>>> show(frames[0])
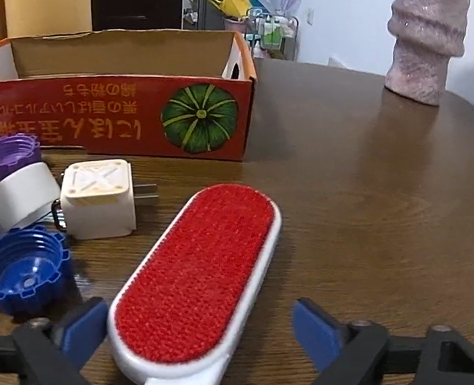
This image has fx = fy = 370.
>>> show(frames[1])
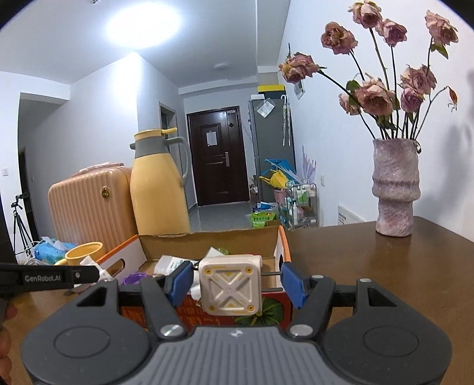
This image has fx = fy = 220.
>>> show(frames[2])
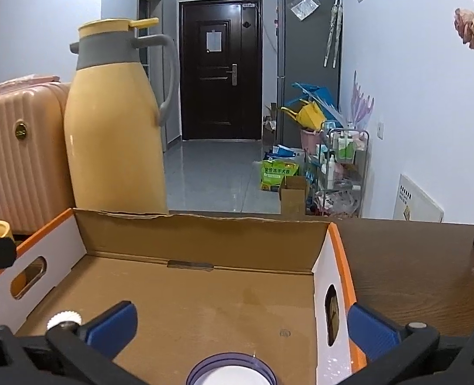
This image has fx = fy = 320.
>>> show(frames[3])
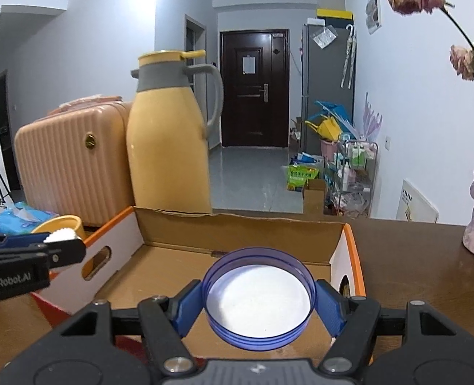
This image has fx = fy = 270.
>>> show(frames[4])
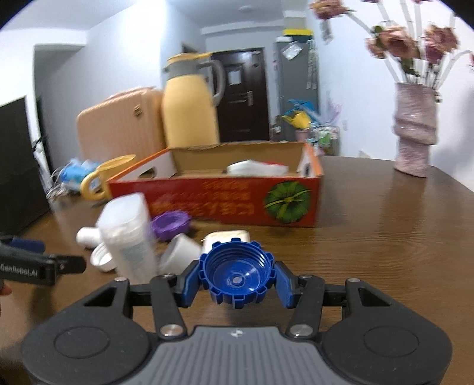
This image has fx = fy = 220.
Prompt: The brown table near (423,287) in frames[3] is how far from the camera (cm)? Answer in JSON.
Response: {"result_cm": 29.2}

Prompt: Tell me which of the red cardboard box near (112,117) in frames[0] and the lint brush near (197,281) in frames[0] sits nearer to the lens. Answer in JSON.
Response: {"result": "lint brush"}

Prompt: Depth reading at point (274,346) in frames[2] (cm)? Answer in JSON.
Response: {"result_cm": 25.9}

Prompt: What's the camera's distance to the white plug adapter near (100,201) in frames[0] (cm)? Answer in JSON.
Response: {"result_cm": 19.5}

